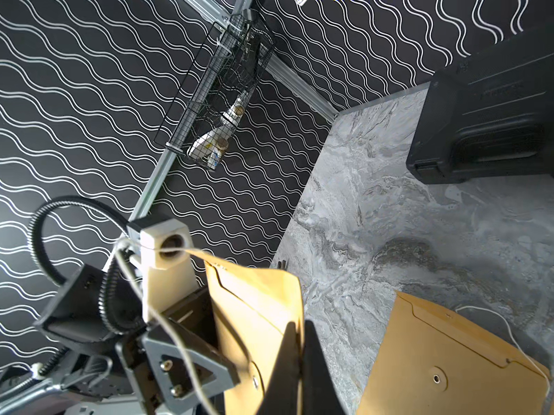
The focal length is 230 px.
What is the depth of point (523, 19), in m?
0.36
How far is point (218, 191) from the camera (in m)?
0.71
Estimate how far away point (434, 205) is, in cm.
38.3
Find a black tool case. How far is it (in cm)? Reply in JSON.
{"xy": [535, 107], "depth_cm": 26.2}
